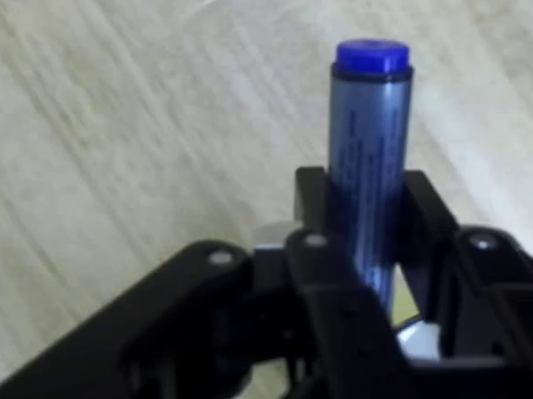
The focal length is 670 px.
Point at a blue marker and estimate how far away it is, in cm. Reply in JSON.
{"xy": [372, 72], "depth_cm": 14.9}
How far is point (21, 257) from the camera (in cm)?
33.5
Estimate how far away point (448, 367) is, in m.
0.096
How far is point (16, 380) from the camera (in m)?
0.091
